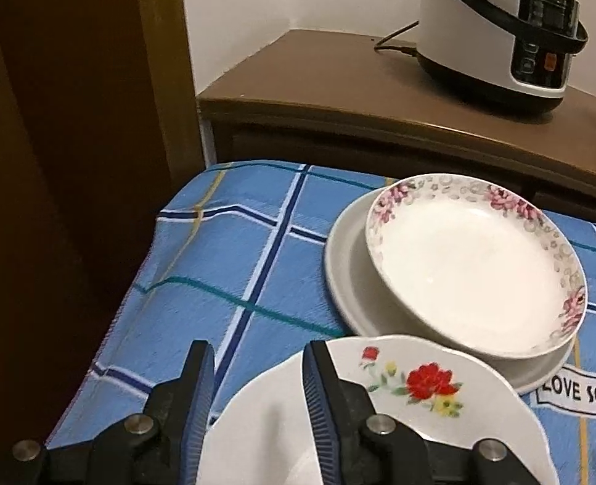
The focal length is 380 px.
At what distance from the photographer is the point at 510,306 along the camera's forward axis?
0.239m

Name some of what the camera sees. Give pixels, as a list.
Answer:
- red-flower plate [412,422]

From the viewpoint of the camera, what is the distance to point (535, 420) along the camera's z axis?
0.152 metres

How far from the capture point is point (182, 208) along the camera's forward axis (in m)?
0.328

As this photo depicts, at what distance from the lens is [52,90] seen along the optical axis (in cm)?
32.1

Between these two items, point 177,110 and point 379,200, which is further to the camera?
point 177,110

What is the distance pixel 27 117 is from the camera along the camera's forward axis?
1.157 feet

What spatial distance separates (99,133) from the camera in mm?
347

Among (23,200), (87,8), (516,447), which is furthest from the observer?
(23,200)

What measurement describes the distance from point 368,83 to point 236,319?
333 mm

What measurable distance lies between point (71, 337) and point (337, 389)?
1.854 ft

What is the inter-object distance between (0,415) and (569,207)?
0.762 m

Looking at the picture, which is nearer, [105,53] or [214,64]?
[105,53]

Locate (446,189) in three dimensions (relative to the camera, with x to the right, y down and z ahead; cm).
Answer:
(12.5, -4.5, 29.8)

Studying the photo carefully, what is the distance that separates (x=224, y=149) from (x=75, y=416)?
0.327 meters

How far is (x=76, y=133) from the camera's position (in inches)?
13.99

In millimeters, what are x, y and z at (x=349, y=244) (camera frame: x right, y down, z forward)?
(38, 1, 279)

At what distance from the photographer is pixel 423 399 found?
180 millimetres
